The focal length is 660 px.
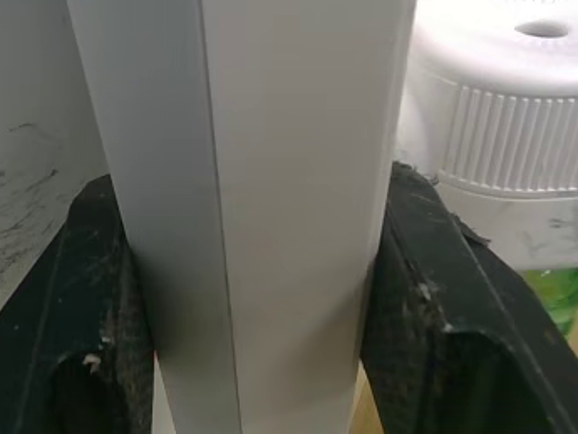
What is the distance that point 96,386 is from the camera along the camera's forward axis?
6.2cm

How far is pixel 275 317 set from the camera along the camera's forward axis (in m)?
0.08

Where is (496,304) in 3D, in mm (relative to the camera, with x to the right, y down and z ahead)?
(20, 8, 68)

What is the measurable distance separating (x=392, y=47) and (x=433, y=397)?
3.4 cm

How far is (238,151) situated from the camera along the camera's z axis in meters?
0.06

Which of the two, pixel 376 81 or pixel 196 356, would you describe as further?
pixel 196 356

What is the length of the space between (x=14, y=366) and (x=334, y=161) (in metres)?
0.04

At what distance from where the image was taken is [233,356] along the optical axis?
0.08m

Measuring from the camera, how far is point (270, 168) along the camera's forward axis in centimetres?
6.2

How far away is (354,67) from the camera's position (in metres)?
0.06

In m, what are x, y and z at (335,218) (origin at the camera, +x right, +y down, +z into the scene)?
(0.004, 0.000, 0.068)

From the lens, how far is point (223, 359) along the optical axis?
83mm

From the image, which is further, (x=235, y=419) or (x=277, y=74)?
(x=235, y=419)

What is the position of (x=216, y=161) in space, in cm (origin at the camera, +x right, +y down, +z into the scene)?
(-0.7, -0.5, 6.1)

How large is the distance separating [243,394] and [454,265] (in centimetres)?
3.4

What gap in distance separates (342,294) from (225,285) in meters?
0.01

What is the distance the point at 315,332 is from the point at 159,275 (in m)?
0.02

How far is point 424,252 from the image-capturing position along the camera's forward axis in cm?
7.3

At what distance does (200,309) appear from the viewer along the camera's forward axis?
0.252 ft
